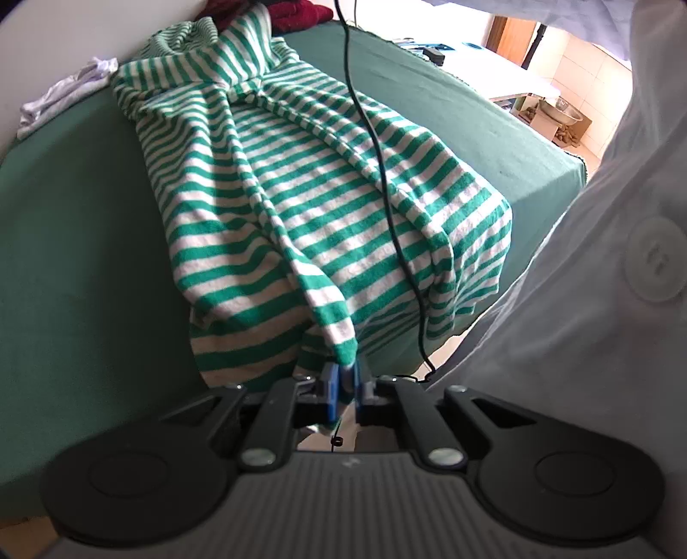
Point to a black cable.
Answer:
(383,176)

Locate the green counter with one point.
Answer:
[77, 241]

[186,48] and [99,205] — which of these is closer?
[99,205]

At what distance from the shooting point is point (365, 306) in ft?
0.636

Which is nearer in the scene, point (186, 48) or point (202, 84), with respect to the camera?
point (202, 84)

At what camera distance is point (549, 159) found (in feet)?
0.984

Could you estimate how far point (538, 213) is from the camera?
0.930 ft

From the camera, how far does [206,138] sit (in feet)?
0.762

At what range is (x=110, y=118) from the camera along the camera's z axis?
29.2 cm

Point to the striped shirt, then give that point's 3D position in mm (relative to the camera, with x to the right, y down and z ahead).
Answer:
(309, 180), at (-35, -80, 235)

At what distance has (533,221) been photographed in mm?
285

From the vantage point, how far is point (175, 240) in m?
0.176

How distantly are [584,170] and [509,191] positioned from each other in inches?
7.26

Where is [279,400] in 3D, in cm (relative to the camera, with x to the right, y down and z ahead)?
(-2.1, 3.2, 8.4)

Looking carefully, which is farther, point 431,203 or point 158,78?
point 158,78

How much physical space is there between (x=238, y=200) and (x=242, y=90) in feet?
0.590

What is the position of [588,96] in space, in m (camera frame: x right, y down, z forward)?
(1.740, -1.406, 1.585)

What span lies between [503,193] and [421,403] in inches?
9.21

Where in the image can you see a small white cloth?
(64, 96)

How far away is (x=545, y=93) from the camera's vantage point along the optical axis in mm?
757

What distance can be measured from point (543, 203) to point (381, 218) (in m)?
0.192
